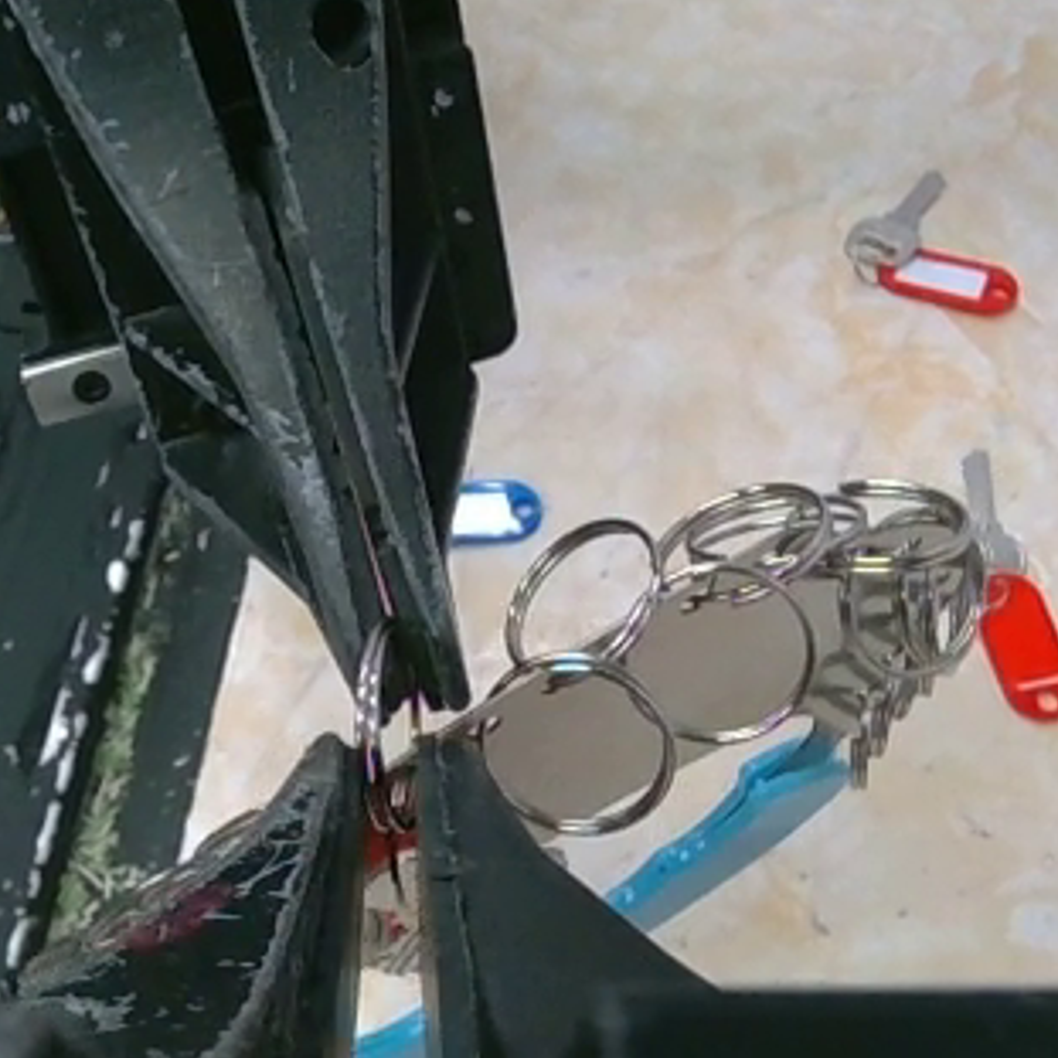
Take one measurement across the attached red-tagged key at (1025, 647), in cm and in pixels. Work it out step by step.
Actual size ≈ 4.5 cm
Opposite edges: (997, 577), (1054, 719)
Size in the image = sqrt((1054 - 997)^2 + (719 - 577)^2) = 153 px
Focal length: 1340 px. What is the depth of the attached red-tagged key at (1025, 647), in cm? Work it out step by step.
Depth = focal length * actual size / size in the image = 1340 * 4.5 / 153 = 39.4 cm
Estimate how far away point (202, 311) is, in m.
0.154
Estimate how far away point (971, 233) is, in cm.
47.8
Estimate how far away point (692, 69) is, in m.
0.537
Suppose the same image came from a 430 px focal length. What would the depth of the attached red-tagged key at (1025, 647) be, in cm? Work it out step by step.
Depth = focal length * actual size / size in the image = 430 * 4.5 / 153 = 12.6 cm
